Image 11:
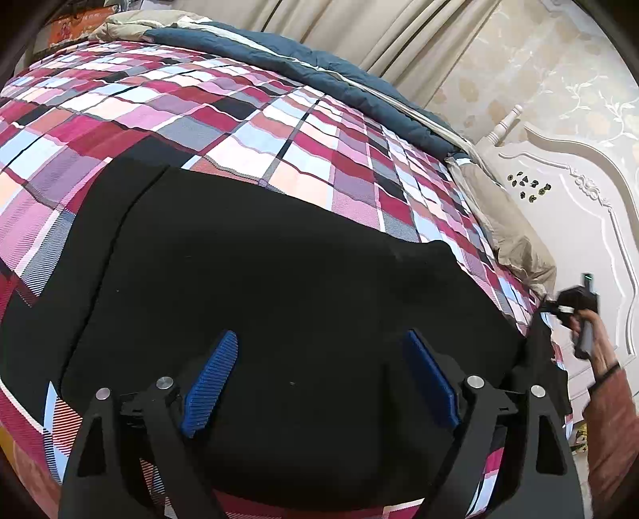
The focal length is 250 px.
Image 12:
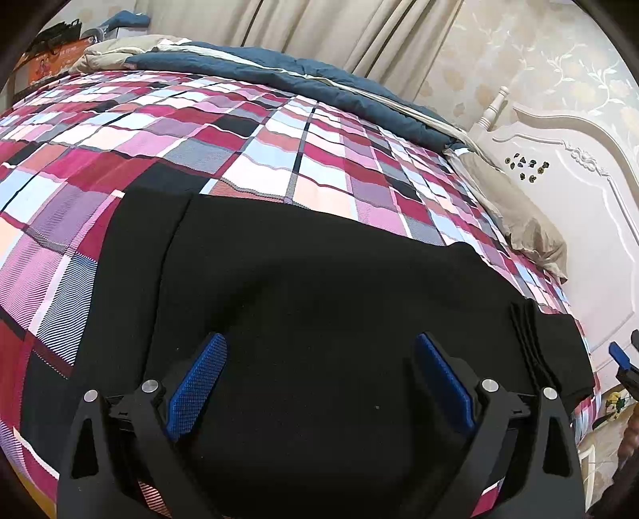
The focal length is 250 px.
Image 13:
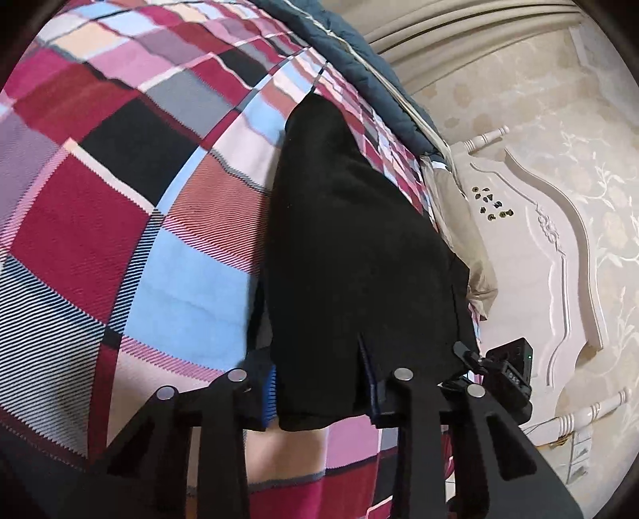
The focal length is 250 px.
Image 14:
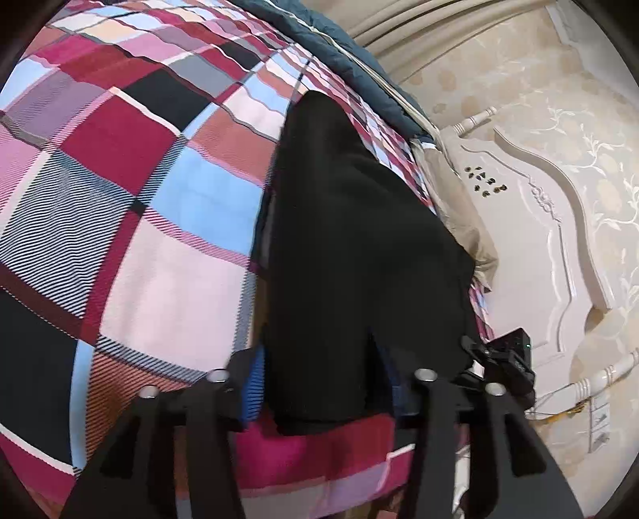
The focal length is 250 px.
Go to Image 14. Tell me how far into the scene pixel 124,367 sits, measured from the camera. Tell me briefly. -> Approximately 65 millimeters.
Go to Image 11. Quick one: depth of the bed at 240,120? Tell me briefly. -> About 268 millimeters.
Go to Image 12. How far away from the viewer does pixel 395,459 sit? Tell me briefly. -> 86 millimeters.
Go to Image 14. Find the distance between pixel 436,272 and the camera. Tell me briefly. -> Estimated at 218 millimeters.
